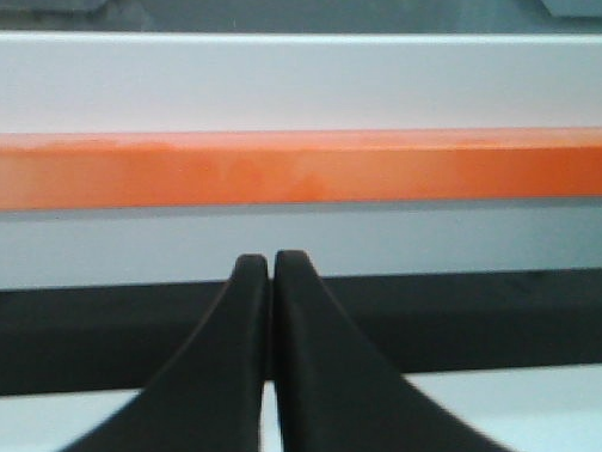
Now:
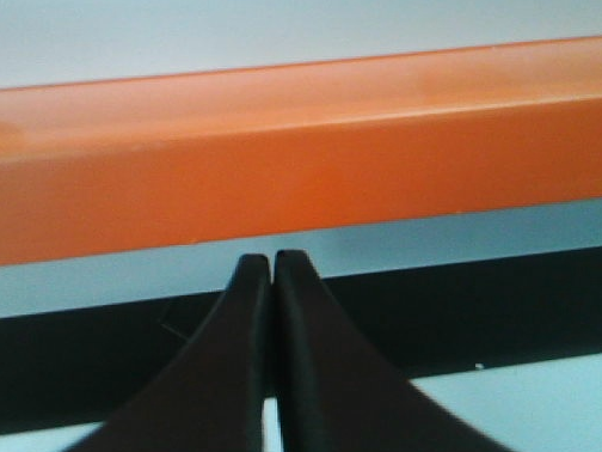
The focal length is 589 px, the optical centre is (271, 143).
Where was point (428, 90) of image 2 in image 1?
[374, 139]
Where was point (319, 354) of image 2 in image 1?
on the gripper
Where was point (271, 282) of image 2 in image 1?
on the gripper
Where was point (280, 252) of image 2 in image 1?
on the gripper
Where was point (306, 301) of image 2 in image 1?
on the gripper
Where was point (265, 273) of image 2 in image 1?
on the gripper
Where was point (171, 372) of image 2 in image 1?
on the gripper
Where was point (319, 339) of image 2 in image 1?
on the gripper
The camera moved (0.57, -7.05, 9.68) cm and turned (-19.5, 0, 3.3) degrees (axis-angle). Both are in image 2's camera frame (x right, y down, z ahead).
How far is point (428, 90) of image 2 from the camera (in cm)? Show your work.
Same point in image 1: (374, 139)
Lens distortion: small
Corrected for the turn = (374, 139) rotated by (19.5, 0, -3.3) degrees = (374, -77)
Parallax in y = -77 - 90 = -167 px
Pixels from centre = -77 - 143 = -220 px
Depth = (focal length × move down - pixels from centre × move ahead) / parallax = (589 × (-7.05) - (-220) × 9.68) / (-167) = (-4152.45 - (-2129.6)) / (-167) = -2022.85 / (-167) = 12.1 cm
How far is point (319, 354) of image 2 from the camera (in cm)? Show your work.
Same point in image 1: it moves with the camera, so can't triangulate
Depth by eye ≈ 8.0 cm
